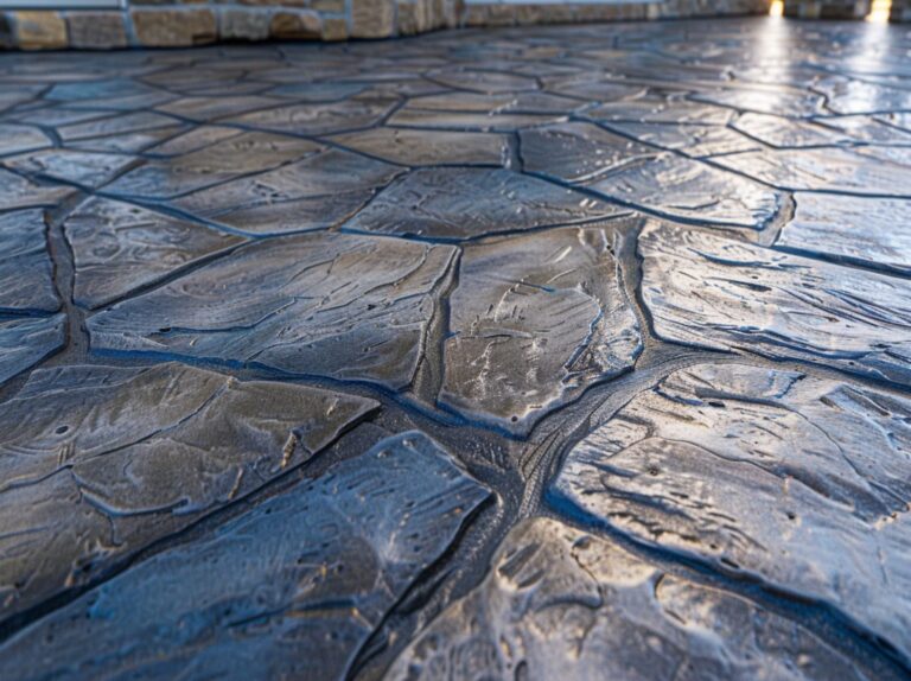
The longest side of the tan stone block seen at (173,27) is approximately 0.28 m.
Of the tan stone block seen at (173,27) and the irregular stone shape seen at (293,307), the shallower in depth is the irregular stone shape.
